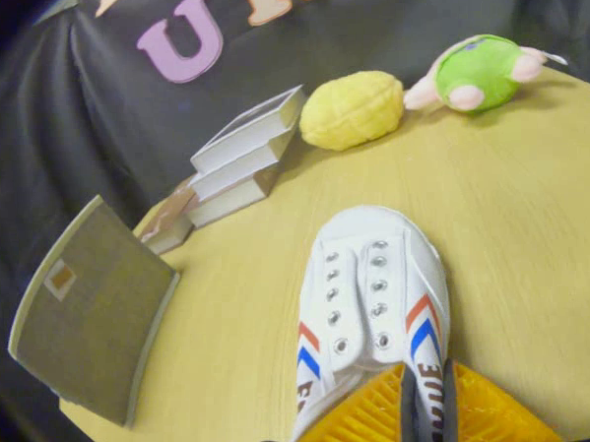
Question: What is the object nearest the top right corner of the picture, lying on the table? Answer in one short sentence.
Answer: It is a green and pink soft toy.

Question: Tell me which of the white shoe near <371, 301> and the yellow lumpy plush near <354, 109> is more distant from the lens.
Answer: The yellow lumpy plush

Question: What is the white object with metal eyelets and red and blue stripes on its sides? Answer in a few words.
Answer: a white sneaker

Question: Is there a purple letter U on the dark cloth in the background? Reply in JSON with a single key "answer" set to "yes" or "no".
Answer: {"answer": "yes"}

